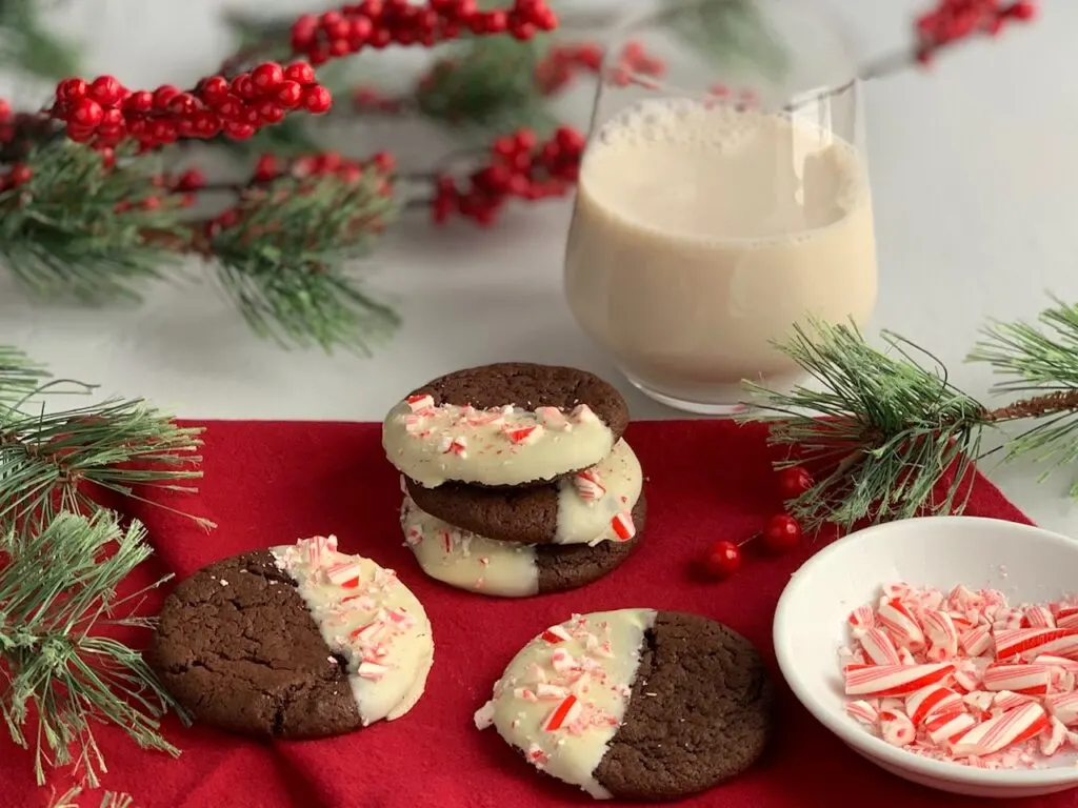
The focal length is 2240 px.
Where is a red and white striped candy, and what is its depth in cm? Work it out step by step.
Pixel: (893, 679)
Edges: (846, 683), (953, 669)
Apparent span = √((953 - 846)² + (683 - 669)²) = 108 px
Physical span ≈ 2.5 cm
Depth = focal length · physical span / apparent span = 2240 · 2.5 / 108 = 51.9 cm
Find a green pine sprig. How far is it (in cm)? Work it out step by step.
Pixel: (871, 429)
Edges: (780, 349), (969, 489)
Apparent span = √((969 - 780)² + (489 - 349)²) = 235 px
Physical span ≈ 6.0 cm
Depth = focal length · physical span / apparent span = 2240 · 6.0 / 235 = 57.2 cm
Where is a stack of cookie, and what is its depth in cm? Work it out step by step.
Pixel: (517, 478)
Edges: (383, 435), (643, 521)
Apparent span = √((643 - 383)² + (521 - 435)²) = 274 px
Physical span ≈ 6.9 cm
Depth = focal length · physical span / apparent span = 2240 · 6.9 / 274 = 56.4 cm
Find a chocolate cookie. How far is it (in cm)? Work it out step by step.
Pixel: (635, 704)
Edges: (486, 704), (771, 706)
Apparent span = √((771 - 486)² + (706 - 704)²) = 285 px
Physical span ≈ 6.6 cm
Depth = focal length · physical span / apparent span = 2240 · 6.6 / 285 = 51.9 cm
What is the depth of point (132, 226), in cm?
67.5
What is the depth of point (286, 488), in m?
0.595
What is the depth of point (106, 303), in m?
0.702
